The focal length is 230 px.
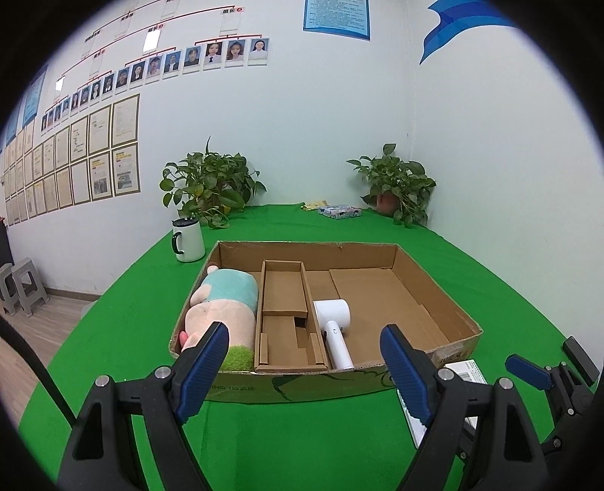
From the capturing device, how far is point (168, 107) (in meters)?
0.939

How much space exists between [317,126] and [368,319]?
42.30 inches

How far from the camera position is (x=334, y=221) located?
1016 mm

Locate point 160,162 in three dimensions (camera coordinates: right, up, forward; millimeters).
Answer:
(-842, 580, 1080)

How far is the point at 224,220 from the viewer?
0.946 m

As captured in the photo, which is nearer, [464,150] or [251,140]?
[464,150]

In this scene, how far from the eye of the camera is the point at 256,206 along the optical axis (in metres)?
1.237

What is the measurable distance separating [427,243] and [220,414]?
883 mm

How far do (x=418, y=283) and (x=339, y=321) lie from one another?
9.00 inches

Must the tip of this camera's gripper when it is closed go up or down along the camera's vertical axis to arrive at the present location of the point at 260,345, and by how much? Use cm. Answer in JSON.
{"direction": "down", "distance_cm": 6.4}

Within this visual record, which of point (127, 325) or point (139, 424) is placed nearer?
point (139, 424)

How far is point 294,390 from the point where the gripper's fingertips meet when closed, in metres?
0.159

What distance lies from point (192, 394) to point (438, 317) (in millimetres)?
433

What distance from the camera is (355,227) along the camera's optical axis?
93.9cm

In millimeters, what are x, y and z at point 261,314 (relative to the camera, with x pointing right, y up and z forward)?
(-60, -76, 320)

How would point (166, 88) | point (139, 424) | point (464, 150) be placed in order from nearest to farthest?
1. point (139, 424)
2. point (464, 150)
3. point (166, 88)

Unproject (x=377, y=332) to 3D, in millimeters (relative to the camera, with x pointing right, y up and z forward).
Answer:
(126, -123, 374)

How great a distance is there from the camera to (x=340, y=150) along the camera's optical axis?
1.155 metres

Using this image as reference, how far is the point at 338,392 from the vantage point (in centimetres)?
25.4

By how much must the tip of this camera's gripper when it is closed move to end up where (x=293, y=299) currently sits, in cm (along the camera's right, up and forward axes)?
(-1.7, -2.8, 24.8)

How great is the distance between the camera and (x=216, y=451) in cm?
17.9

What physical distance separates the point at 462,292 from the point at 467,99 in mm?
804

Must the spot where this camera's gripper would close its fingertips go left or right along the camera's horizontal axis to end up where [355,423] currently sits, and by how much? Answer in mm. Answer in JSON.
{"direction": "right", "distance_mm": 63}

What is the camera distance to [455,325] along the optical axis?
0.331 metres

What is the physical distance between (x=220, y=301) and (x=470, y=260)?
2.785 ft

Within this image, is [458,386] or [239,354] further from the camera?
[239,354]

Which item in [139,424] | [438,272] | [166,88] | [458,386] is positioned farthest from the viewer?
[166,88]
